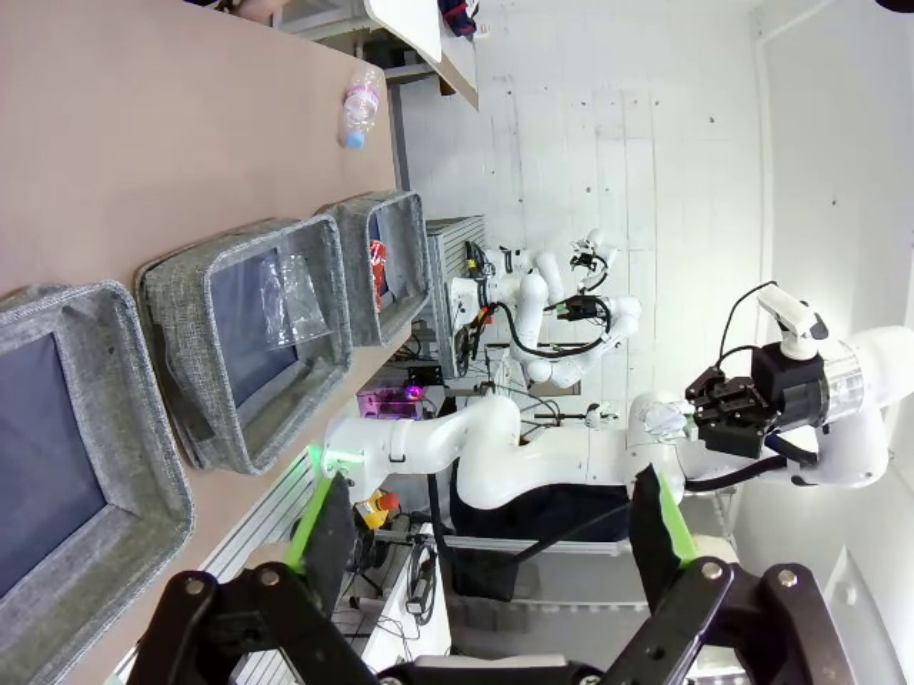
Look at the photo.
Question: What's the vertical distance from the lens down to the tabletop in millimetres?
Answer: Approximately 382 millimetres

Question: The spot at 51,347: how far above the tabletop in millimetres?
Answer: Approximately 0 millimetres

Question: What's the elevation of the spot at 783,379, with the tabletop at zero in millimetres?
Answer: Approximately 589 millimetres

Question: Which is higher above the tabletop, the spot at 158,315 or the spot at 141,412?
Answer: The spot at 141,412

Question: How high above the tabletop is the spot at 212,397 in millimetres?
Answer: Approximately 71 millimetres

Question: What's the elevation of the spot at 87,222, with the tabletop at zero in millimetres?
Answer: Approximately 0 millimetres

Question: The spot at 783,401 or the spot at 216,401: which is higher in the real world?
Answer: The spot at 783,401

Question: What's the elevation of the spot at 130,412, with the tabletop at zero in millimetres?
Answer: Approximately 32 millimetres

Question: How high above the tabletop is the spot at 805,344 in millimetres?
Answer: Approximately 613 millimetres

